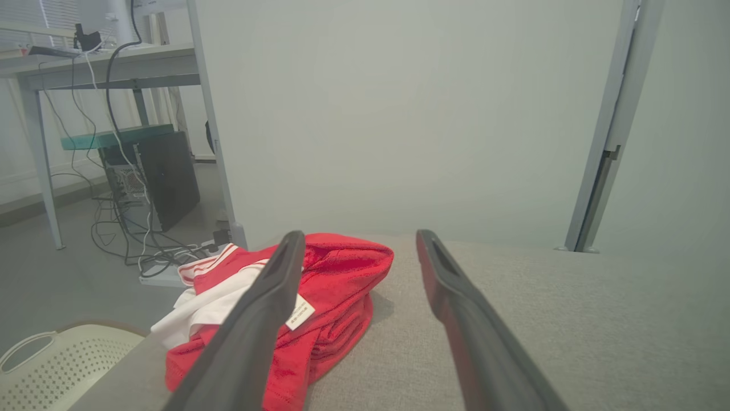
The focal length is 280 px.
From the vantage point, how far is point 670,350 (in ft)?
0.77

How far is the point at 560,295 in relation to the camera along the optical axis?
31.6cm

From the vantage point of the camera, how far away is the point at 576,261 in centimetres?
39.2

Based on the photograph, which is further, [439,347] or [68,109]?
[68,109]

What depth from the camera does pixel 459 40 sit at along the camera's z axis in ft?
1.98

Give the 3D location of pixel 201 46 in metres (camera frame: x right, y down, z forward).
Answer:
(-0.388, -0.359, 0.654)

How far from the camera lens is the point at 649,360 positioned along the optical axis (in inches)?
9.04

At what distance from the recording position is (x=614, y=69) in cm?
57.7

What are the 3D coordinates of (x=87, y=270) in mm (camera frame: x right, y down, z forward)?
(-1026, 269, 997)

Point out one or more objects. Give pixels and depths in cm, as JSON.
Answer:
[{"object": "garment", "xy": [336, 280], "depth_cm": 25.9}]

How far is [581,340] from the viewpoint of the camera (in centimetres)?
25.5

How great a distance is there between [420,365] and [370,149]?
542mm

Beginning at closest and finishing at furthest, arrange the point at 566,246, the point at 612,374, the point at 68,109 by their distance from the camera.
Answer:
1. the point at 612,374
2. the point at 566,246
3. the point at 68,109

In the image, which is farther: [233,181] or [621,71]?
[233,181]

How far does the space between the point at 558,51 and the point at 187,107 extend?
7.424 ft

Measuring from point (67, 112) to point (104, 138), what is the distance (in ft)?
2.91

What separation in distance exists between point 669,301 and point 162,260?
132.9cm

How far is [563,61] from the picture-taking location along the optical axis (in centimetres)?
58.4
